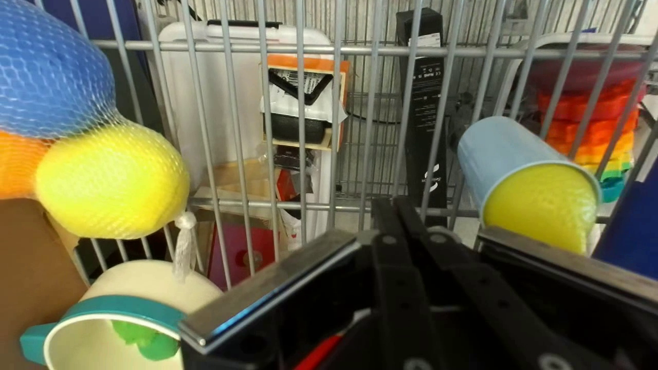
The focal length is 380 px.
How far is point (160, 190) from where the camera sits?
0.20 meters

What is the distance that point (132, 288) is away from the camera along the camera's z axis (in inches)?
9.85

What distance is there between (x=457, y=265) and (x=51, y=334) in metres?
0.27

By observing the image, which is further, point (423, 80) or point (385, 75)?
point (385, 75)

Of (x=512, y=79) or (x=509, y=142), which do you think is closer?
(x=509, y=142)

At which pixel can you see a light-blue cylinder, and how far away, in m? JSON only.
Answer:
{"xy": [514, 144], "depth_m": 0.178}

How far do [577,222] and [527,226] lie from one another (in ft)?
0.06

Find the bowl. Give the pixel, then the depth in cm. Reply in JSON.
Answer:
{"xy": [124, 308], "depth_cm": 23.5}

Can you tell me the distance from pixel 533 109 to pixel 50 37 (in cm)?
69.1

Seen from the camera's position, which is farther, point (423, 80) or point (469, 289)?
point (423, 80)

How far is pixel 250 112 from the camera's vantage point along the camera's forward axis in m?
0.65

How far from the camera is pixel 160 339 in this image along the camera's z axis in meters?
0.29

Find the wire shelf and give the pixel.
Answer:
[339,49]

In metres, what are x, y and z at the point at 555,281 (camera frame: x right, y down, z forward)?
(0.064, 0.027, 0.106)

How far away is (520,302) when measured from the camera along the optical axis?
0.292ft

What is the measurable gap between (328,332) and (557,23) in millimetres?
912

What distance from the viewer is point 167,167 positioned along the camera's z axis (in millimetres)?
203

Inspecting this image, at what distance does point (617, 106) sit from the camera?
55.1cm

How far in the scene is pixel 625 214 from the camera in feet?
0.70

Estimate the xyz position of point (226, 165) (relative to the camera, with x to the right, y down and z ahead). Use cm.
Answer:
(-19.7, -3.7, 72.9)
